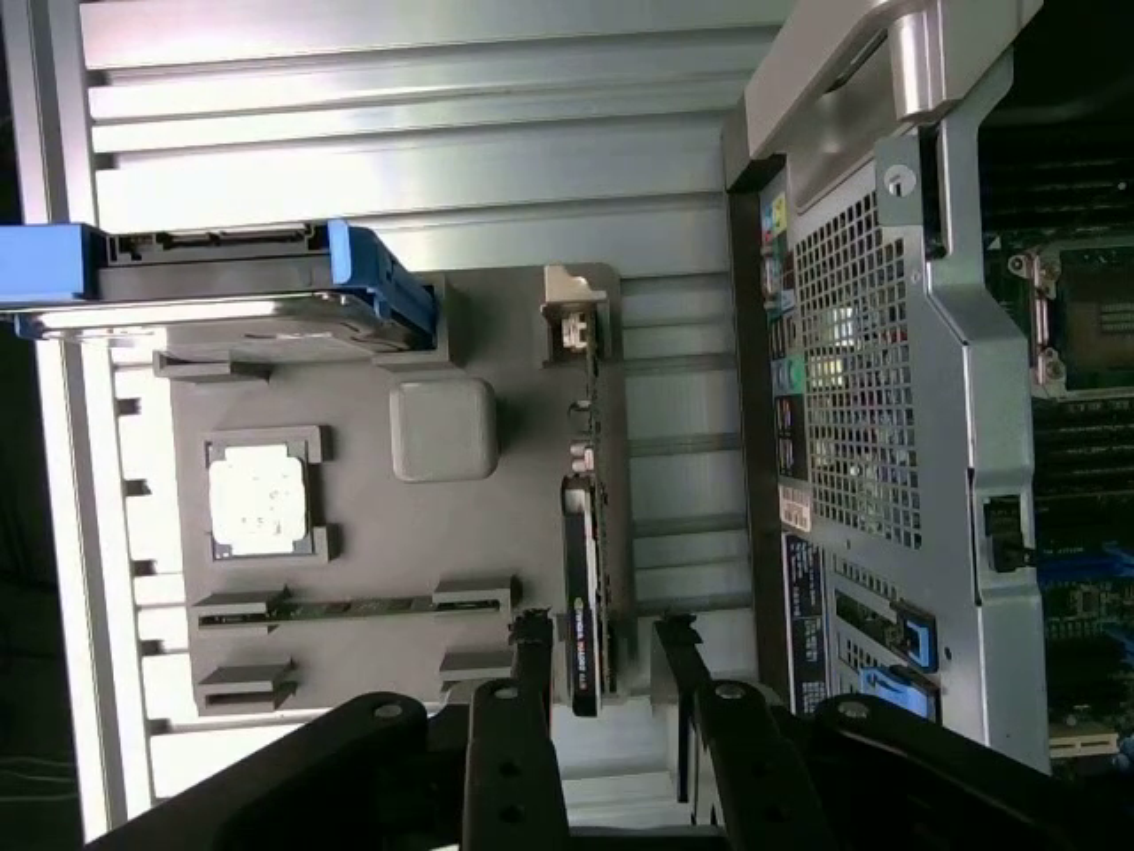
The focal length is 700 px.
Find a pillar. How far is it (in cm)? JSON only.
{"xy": [445, 431], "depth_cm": 19.8}
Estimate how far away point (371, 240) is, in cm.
18.6
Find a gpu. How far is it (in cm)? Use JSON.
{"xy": [585, 568], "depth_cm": 26.3}
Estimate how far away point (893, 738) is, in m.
0.093
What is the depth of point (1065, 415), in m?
0.326
